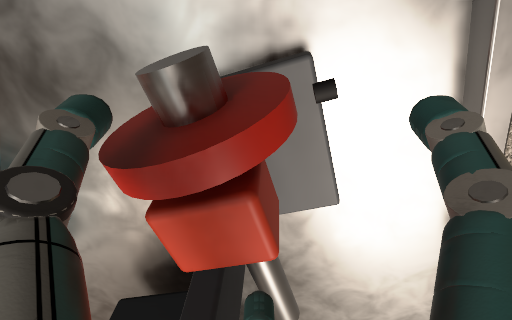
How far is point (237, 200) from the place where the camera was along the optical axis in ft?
0.377

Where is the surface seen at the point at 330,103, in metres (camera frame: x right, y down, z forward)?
(0.079, -0.060, 0.290)

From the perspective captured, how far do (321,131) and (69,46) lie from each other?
10.48 inches

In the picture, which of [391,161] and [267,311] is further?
[391,161]

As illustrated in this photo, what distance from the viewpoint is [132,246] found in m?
0.442

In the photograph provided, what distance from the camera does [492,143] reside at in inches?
3.07

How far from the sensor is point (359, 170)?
1.095 feet

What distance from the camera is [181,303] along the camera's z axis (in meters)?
0.423

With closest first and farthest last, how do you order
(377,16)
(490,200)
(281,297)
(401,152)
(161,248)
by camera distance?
(490,200), (281,297), (377,16), (401,152), (161,248)

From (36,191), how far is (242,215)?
2.84 inches

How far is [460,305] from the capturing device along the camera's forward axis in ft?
0.163

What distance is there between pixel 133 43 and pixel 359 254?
0.405 meters

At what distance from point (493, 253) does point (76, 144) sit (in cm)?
11.0

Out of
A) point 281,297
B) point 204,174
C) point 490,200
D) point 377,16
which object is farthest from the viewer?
point 377,16

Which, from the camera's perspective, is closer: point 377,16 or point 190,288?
point 190,288

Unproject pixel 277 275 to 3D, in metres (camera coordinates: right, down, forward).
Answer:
(0.016, 0.084, 0.201)

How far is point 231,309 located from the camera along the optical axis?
220 mm

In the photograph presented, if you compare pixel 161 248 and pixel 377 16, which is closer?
pixel 377 16

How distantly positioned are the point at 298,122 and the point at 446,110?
7.02 inches

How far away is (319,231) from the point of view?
0.395m

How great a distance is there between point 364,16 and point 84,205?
423 millimetres

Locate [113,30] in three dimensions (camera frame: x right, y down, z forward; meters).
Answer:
(-0.137, -0.125, 0.265)

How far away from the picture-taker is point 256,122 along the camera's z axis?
0.344 ft
